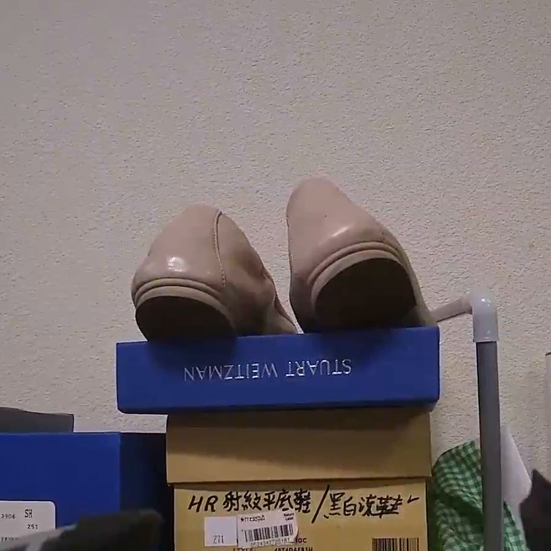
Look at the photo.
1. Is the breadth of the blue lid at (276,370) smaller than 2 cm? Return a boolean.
False
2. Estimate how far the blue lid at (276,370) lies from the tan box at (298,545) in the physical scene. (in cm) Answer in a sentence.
A straight line from the tan box at (298,545) to the blue lid at (276,370) would be 10.0 cm long.
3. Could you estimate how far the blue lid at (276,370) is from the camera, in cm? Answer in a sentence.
The camera sees the blue lid at (276,370) at a depth of 29.7 cm.
